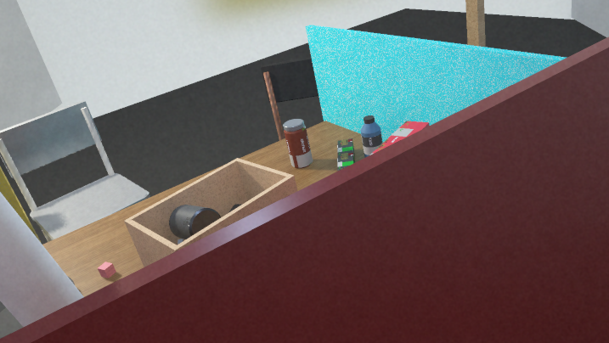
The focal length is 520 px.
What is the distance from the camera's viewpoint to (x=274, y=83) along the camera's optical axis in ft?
8.01

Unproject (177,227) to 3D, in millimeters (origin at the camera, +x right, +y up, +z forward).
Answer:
(-264, -117, 1088)

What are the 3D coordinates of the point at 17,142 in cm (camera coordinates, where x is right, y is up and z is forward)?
(-126.2, 12.9, 233.5)

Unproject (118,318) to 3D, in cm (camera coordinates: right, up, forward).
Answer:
(-12.2, -9.6, 34.3)

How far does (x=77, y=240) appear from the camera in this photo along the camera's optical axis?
54.92 inches

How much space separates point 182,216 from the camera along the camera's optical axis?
42.34 inches

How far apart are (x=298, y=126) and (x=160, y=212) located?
1.613ft

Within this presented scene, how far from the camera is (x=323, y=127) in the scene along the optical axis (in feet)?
5.75

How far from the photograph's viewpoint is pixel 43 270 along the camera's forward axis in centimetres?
51.0

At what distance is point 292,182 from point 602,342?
0.63 m

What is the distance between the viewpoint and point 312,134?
1719 millimetres

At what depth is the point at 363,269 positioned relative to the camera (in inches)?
17.98

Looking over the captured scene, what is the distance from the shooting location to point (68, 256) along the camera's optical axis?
1330 mm

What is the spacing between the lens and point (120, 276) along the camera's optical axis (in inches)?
47.44
